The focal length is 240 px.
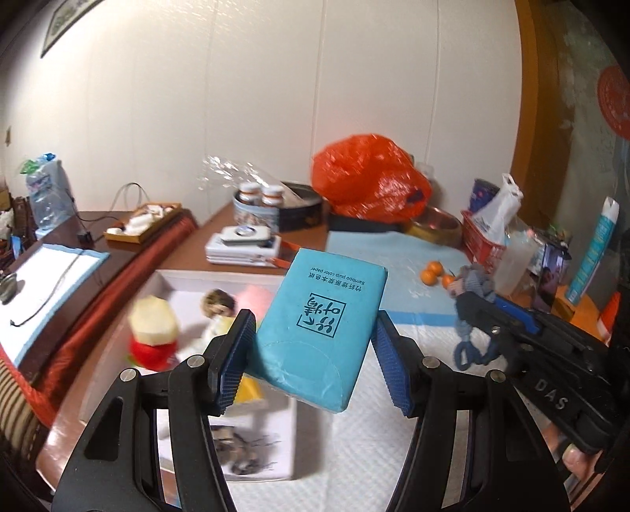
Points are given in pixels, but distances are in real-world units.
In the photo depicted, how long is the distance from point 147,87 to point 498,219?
4.245 feet

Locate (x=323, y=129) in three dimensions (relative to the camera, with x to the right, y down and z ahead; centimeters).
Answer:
(3.8, -41.8, 71.4)

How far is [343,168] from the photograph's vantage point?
21.81 inches

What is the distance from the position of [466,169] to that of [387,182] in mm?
431

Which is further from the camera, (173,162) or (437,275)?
(173,162)

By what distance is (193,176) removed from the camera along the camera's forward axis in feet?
2.720

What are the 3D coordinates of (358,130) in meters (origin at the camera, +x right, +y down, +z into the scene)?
(0.153, -0.412, 0.705)

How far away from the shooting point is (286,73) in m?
0.617

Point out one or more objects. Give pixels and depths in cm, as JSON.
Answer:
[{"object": "teal tissue pack", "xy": [321, 327], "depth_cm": 10.1}]

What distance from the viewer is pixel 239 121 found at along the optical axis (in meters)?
0.714

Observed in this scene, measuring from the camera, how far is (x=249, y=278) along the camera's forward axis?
0.394 meters

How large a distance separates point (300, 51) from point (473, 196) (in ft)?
2.525

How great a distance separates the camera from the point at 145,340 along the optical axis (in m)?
0.228

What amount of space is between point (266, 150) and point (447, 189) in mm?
663

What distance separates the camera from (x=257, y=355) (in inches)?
3.75

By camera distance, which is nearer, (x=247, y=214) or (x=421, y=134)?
(x=247, y=214)

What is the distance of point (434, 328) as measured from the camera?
36.5 centimetres

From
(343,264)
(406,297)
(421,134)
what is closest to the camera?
(343,264)
